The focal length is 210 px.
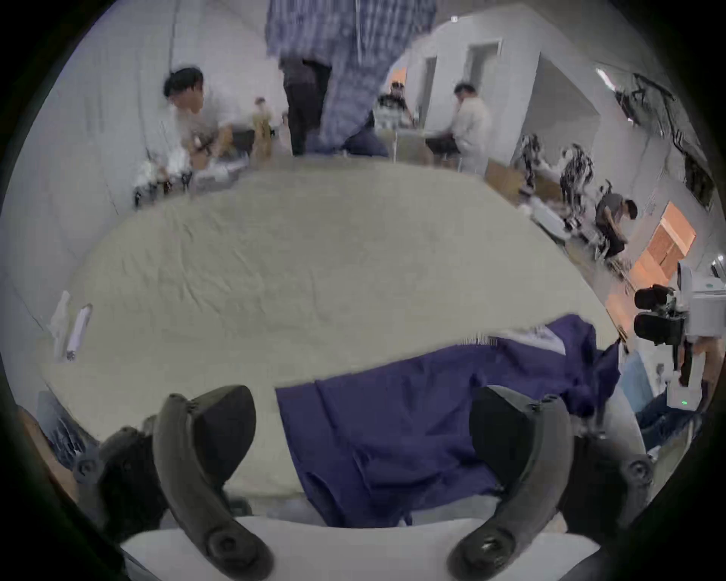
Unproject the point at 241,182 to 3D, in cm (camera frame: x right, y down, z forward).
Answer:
(-45.1, -40.1, 64.9)

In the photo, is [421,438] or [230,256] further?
[230,256]

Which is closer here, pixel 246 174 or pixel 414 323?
pixel 414 323

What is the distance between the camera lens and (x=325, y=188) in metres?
0.632

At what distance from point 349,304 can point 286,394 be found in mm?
169

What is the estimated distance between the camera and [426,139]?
1.855m

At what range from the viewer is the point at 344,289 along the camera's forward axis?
36.5cm

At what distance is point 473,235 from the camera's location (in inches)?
21.39

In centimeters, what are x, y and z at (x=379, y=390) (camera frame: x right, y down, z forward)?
(2.1, 12.6, 25.2)

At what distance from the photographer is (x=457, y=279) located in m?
0.413

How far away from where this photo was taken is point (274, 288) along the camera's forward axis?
1.144 feet

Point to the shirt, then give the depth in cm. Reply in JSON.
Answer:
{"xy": [394, 424], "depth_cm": 22.2}

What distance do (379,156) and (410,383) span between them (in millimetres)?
1145

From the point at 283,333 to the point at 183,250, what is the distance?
361 millimetres

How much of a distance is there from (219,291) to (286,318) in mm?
145

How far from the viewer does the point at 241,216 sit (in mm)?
491

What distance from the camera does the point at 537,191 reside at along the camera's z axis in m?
2.913

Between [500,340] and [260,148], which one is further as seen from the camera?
[260,148]
